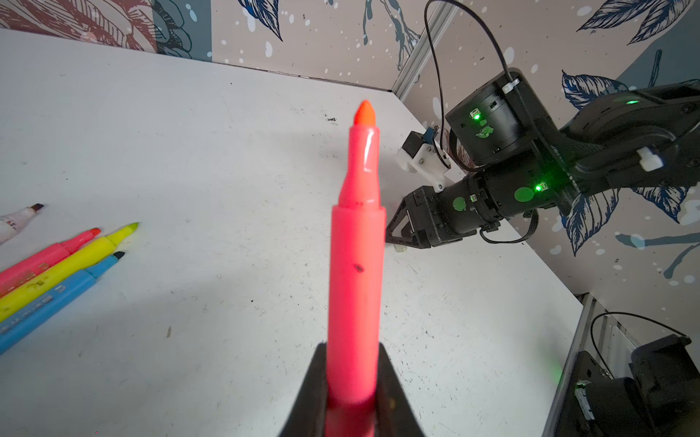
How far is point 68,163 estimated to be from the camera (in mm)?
245

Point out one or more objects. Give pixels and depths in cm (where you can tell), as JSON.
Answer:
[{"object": "yellow pen", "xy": [76, 259], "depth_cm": 19.4}, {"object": "blue pen", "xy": [57, 295], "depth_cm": 17.8}, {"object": "white pen", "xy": [15, 223]}, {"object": "pink pen", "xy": [356, 265], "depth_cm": 5.8}]

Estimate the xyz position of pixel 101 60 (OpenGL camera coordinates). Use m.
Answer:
(-0.343, 0.197, -0.341)

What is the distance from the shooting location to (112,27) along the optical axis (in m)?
0.384

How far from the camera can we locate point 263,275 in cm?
26.5

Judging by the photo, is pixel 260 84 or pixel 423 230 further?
pixel 260 84

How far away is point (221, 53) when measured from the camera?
0.490 metres

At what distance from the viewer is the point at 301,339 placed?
0.802ft

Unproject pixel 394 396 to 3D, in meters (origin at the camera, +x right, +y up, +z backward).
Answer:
(0.011, -0.042, -0.060)

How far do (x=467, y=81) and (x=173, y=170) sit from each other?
0.716 meters

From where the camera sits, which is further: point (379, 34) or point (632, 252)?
point (379, 34)

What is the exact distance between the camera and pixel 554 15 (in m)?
0.518

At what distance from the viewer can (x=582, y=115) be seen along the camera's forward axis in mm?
226

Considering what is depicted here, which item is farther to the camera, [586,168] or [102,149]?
[102,149]

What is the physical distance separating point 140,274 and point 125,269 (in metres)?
0.012

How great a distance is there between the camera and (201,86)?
0.400 m

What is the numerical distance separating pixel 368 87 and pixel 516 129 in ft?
2.067

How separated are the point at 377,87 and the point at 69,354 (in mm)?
821
